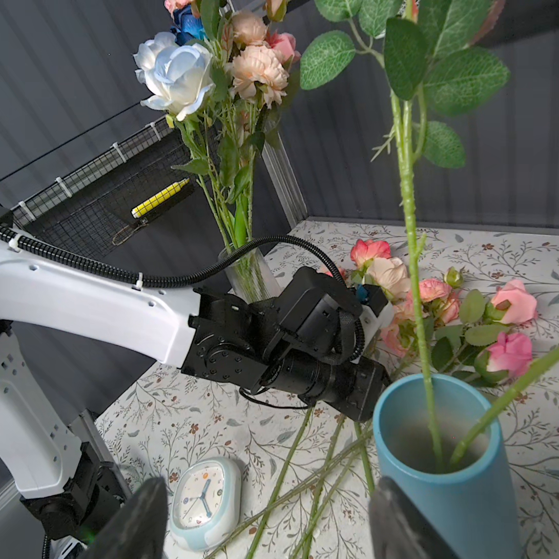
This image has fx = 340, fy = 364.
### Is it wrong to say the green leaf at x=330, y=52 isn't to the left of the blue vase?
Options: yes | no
yes

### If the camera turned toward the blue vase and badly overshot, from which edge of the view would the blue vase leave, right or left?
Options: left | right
left

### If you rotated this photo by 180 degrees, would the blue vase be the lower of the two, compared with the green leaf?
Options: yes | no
no

